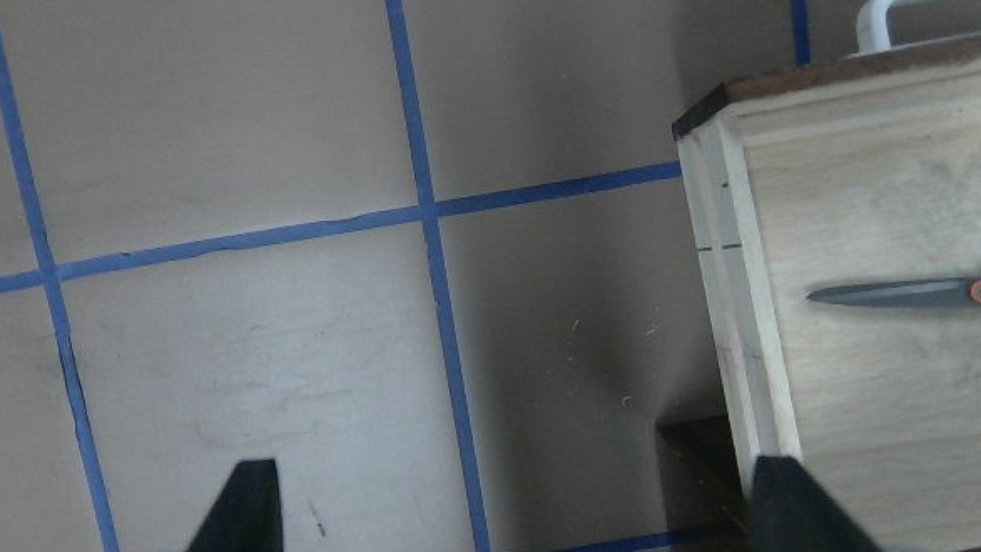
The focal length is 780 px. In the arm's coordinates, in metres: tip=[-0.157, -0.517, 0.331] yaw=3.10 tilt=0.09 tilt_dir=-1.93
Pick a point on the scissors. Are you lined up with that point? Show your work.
Scissors: pixel (938, 293)
Going straight down, the gripper lands at: (476, 275)
Error right in the image ≈ 0.213 m
Error up in the image ≈ 0.003 m
Image right, in the arm's axes = (cos(yaw), sin(yaw)) = (cos(3.10), sin(3.10)) = (-0.999, 0.042)
Image up, in the arm's axes = (-sin(yaw), cos(yaw)) = (-0.042, -0.999)
Move = error right × image right + error up × image up = 0.213 × (-0.999, 0.042) + 0.003 × (-0.042, -0.999) = (-0.213, 0.006) m
Goal = tip + move = (-0.157, -0.517) + (-0.213, 0.006) = (-0.370, -0.511) m
Distance to move = √((-0.213)² + 0.006²) = 0.213 m
Lined up (within 0.02 m)? 0.213 ≥ 0.02, so no
